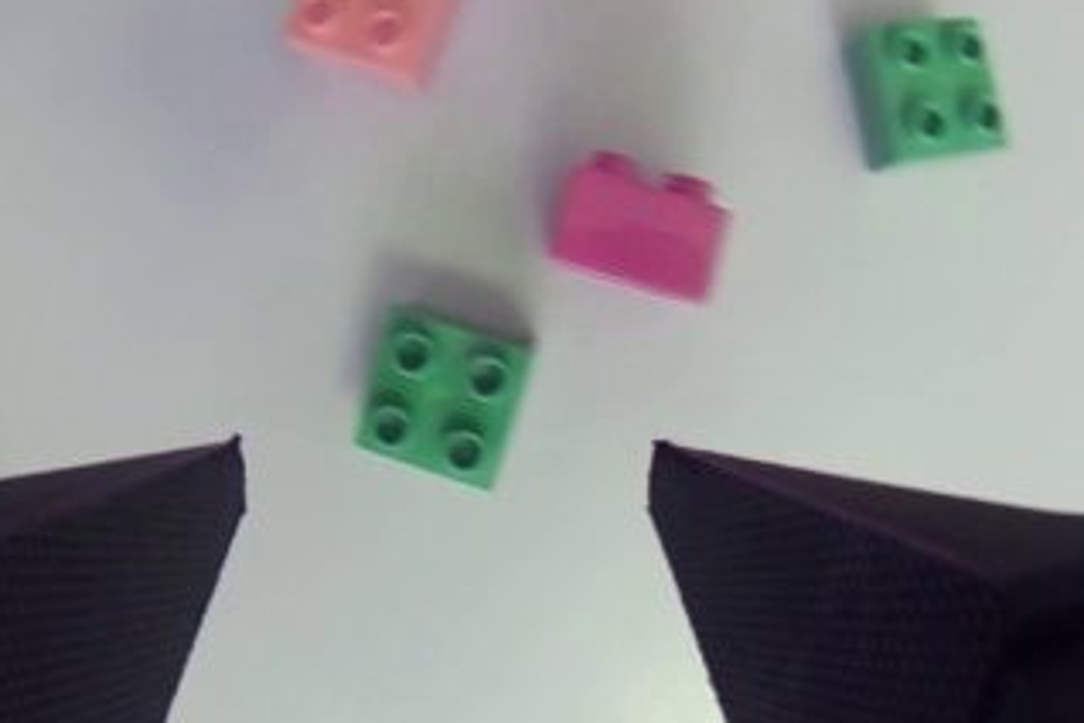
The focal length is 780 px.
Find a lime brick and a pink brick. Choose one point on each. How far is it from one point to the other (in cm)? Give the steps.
Lime brick: at (444, 390), depth: about 15.8 cm
Pink brick: at (642, 230), depth: about 14.2 cm
Difference in the image plane: about 4.9 cm
Depth difference = 15.8 - 14.2 = 1.6 cm
Straight-line distance = sqrt(difference in the image plane^2 + depth difference^2) = sqrt(4.9^2 + 1.6^2) = 5.2 cm
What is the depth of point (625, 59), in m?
0.174
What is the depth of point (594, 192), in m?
0.144
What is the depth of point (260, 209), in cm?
18.5
